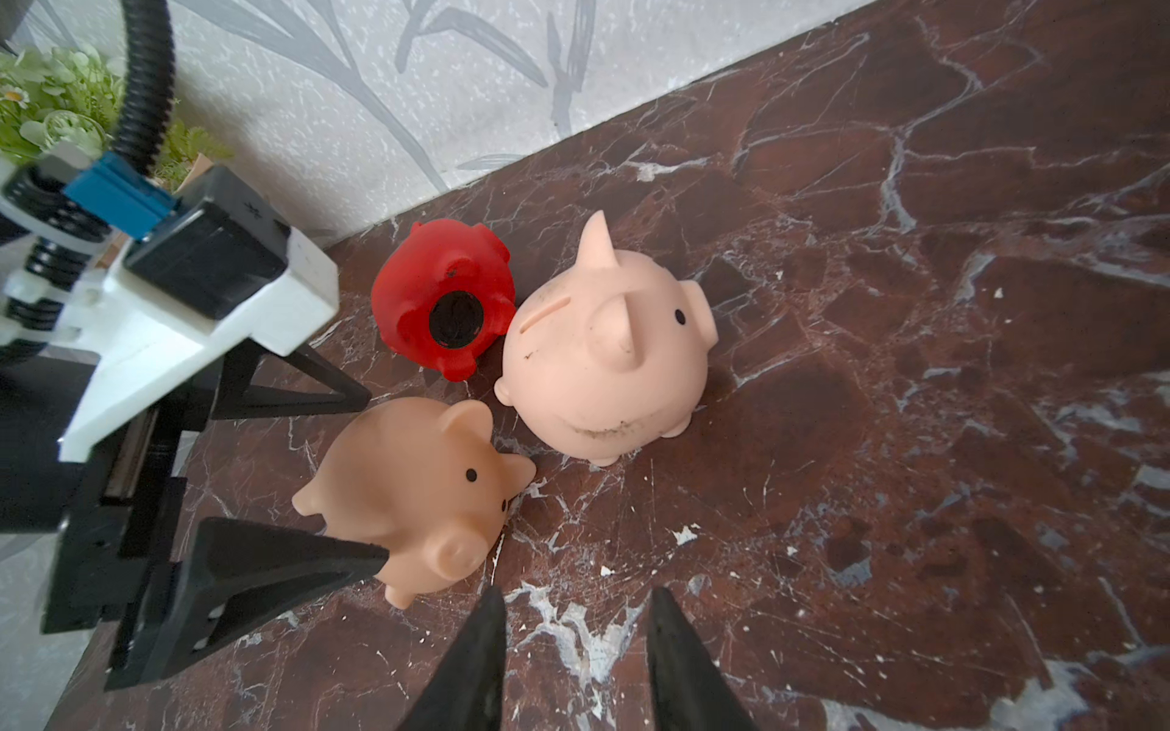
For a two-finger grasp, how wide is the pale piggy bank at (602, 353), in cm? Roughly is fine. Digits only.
10
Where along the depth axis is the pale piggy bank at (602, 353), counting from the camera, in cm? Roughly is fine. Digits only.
18
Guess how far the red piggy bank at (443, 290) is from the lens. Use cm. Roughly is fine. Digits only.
30
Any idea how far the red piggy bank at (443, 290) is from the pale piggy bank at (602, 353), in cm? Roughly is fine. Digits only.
17
